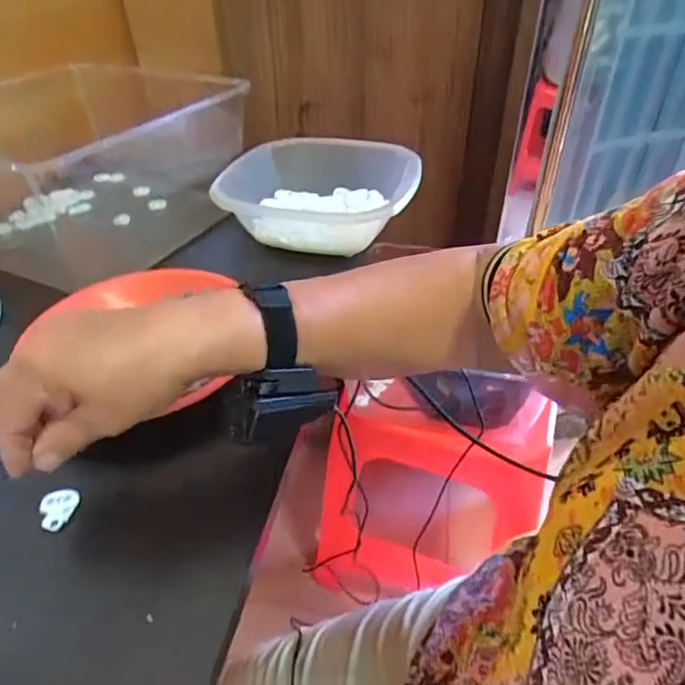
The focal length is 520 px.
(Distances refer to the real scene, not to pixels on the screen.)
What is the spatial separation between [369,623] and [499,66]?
3.139 ft

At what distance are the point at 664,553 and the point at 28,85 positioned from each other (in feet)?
2.829

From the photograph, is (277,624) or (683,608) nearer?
(683,608)

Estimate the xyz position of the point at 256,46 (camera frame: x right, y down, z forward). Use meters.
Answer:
(-0.129, -0.445, 0.775)

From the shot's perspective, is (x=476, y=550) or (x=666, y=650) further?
(x=476, y=550)

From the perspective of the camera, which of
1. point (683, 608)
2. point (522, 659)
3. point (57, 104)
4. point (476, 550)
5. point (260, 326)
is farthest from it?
point (476, 550)

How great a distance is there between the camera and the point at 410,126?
106.9cm

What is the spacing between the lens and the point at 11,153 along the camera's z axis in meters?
0.745

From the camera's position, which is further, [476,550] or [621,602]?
[476,550]

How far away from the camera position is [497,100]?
1.098m

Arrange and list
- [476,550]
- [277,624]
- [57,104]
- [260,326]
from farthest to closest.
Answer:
[476,550] > [277,624] > [57,104] > [260,326]

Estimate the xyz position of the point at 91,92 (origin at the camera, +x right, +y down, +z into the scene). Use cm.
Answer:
(-36.4, -36.3, 74.8)

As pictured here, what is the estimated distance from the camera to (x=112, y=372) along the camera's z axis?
10.70 inches

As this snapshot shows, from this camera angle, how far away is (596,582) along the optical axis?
0.198 meters

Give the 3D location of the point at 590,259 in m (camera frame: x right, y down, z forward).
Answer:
(0.128, -0.043, 0.265)

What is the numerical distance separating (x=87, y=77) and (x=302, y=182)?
34.8 centimetres

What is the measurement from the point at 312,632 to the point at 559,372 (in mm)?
486

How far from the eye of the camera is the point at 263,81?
857 mm

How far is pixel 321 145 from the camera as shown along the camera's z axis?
0.640 meters

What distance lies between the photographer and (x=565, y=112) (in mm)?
729

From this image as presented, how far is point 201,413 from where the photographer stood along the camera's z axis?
14.98 inches

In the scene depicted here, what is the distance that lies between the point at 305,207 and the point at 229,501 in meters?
0.388

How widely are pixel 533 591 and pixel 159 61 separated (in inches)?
52.67
